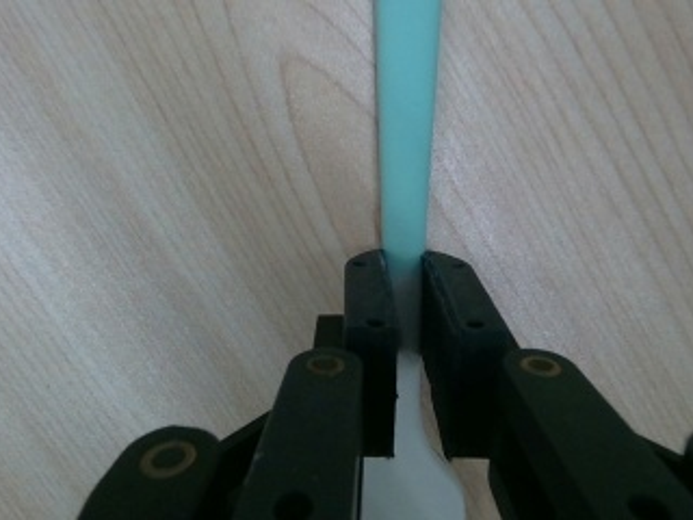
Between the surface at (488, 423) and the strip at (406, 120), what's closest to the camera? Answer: the surface at (488, 423)
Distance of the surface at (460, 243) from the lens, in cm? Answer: 11.3 cm
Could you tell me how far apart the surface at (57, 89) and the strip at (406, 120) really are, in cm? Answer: 7.8 cm
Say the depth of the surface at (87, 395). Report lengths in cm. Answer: 11.9 cm
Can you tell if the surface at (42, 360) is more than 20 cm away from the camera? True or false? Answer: false
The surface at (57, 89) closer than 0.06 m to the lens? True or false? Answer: false
